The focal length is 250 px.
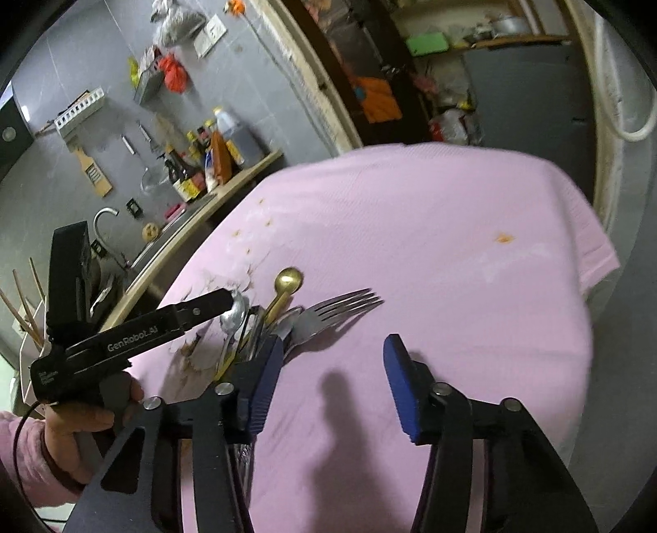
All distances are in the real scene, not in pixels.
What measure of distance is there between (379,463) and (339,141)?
718mm

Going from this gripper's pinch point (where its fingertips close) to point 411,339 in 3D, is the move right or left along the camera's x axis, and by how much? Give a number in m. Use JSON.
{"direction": "right", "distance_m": 0.043}

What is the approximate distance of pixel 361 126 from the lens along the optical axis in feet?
2.150

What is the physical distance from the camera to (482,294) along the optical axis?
0.125m

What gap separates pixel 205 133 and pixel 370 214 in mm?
931

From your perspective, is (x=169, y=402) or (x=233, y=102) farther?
(x=233, y=102)

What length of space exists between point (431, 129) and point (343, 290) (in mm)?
1403

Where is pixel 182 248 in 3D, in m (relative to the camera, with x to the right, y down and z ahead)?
(-0.459, -0.087, 0.687)

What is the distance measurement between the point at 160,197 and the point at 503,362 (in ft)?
4.008

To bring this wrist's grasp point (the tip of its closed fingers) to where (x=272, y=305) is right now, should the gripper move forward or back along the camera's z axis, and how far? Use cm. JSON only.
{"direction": "forward", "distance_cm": 7.0}

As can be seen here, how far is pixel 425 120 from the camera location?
110.7 centimetres

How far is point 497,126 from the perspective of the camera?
58.9cm

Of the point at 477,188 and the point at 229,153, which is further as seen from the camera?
the point at 229,153

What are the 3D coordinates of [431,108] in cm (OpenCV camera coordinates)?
(60.7, -101.0, 117.7)

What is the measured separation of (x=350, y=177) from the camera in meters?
0.284

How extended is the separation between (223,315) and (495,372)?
0.708 ft

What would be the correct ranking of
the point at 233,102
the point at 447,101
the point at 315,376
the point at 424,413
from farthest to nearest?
1. the point at 447,101
2. the point at 233,102
3. the point at 315,376
4. the point at 424,413

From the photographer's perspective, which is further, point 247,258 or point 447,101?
point 447,101

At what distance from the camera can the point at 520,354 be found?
0.302 ft

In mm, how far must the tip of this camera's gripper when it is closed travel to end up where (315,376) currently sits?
26

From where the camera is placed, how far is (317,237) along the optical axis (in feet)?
0.788

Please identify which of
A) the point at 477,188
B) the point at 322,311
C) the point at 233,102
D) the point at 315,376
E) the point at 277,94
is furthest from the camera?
the point at 233,102

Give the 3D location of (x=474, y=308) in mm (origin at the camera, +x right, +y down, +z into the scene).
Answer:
(80, 18, 122)

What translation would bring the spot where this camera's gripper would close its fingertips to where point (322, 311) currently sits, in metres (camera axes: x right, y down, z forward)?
(-0.006, -0.014, 0.032)

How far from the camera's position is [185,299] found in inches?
11.70

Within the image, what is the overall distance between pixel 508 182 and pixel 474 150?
0.227 feet

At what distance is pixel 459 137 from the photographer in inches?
43.86
